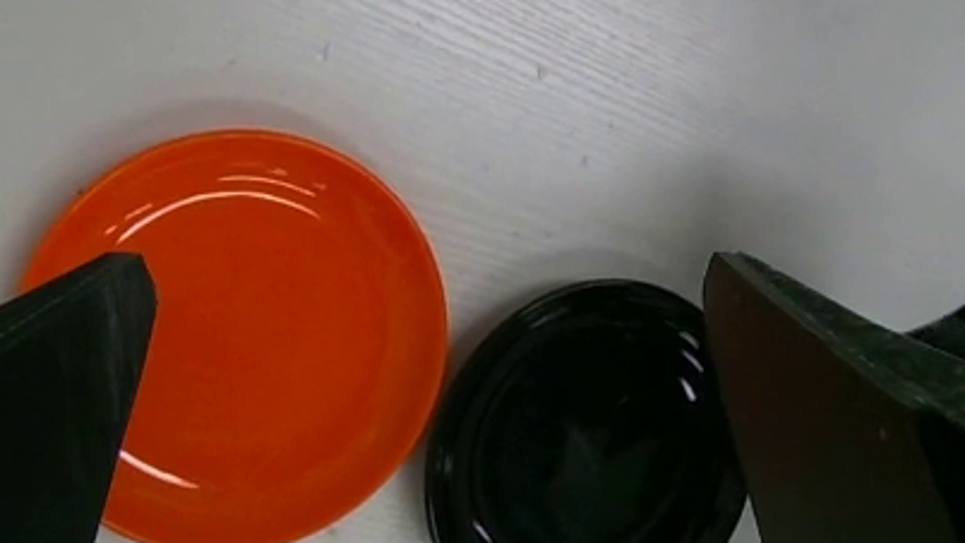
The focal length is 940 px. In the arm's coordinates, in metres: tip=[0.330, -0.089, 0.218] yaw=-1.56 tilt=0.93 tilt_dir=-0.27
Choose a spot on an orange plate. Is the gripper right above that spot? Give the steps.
Orange plate: pixel (238, 337)
Spot straight below the gripper: (252, 209)
Gap right in the picture ≈ -0.006 m
Gap up in the picture ≈ -0.047 m
Picture right, in the arm's axes = (cos(yaw), sin(yaw)) = (cos(-1.56), sin(-1.56)) = (0.011, -1.000)
Picture up, in the arm's axes = (-sin(yaw), cos(yaw)) = (1.000, 0.011)
Move = gap right × picture right + gap up × picture up = -0.006 × (0.011, -1.000) + (-0.047) × (1.000, 0.011) = (-0.047, 0.005) m
New position = tip + move = (0.330, -0.089) + (-0.047, 0.005) = (0.283, -0.084) m
Distance to move = √((-0.047)² + 0.005²) = 0.047 m
Lined up (within 0.02 m)? 0.047 ≥ 0.02, so no
